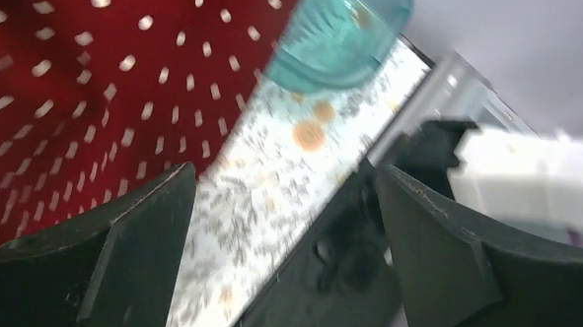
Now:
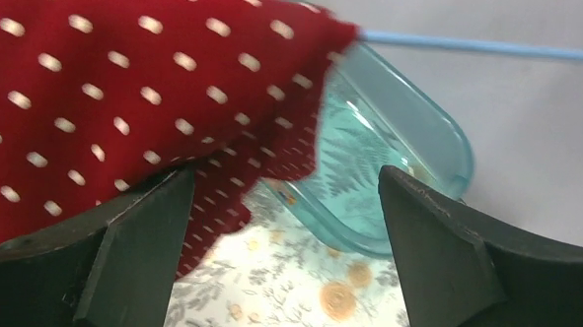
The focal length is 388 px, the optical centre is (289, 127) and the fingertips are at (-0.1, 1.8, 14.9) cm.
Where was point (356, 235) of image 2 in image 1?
[319, 74]
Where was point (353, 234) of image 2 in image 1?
[317, 74]
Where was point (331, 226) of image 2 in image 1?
[296, 68]
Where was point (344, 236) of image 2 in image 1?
[309, 76]
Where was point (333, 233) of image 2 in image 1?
[299, 76]
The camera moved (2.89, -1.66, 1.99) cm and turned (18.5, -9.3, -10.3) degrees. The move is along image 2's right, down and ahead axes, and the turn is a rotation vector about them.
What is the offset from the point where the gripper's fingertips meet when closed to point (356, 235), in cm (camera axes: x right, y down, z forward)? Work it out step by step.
Match in image 1: (319, 74)
Lens distortion: small
Without the rotation = (319, 74) rotated by (-18.5, 9.3, 10.3) degrees = (382, 213)
Disparity in x = 382 - 356 = 26 px
Pixels from centre = 382 - 289 = 93 px
Depth = (focal length * move right - pixels from centre * move ahead) / disparity = (388 * 2.89 - 93 * 1.99) / 26 = (1121.32 - 185.07) / 26 = 936.25 / 26 = 36.0 cm
Right of the camera = (x - centre x) * depth / focal length = (356 - 289) * 36.0 / 388 = 6.2 cm
Down from the camera = (y - centre y) * depth / focal length = (235 - 127) * 36.0 / 388 = 10.0 cm
Offset = (right, down, depth) - fingertips = (6.2, 10.0, 36.0) - (-0.1, 1.8, 14.9) = (6.3, 8.2, 21.1) cm
Is that point where the fingertips would close? no
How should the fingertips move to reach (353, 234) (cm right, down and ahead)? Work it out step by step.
Match in image 1: (317, 74)
Lens distortion: small
Without the rotation = (317, 74) rotated by (-18.5, 9.3, 10.3) degrees = (380, 212)
Disparity in x = 380 - 353 = 27 px
Pixels from centre = 380 - 289 = 91 px
Depth = (focal length * move right - pixels from centre * move ahead) / disparity = (388 * 2.89 - 91 * 1.99) / 27 = (1121.32 - 181.09) / 27 = 940.23 / 27 = 34.8 cm
Right of the camera = (x - centre x) * depth / focal length = (353 - 289) * 34.8 / 388 = 5.7 cm
Down from the camera = (y - centre y) * depth / focal length = (234 - 127) * 34.8 / 388 = 9.6 cm
Offset = (right, down, depth) - fingertips = (5.7, 9.6, 34.8) - (-0.1, 1.8, 14.9) = (5.8, 7.8, 19.9) cm
Is that point where the fingertips would close? no
